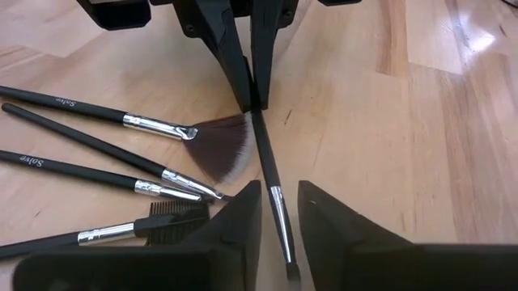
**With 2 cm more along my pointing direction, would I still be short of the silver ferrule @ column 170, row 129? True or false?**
True.

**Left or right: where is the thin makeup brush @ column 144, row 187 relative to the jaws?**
Left.

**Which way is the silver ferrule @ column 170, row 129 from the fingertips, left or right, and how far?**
Left 5.8 cm.

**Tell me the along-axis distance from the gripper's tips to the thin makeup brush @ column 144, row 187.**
Approximately 0.9 cm.

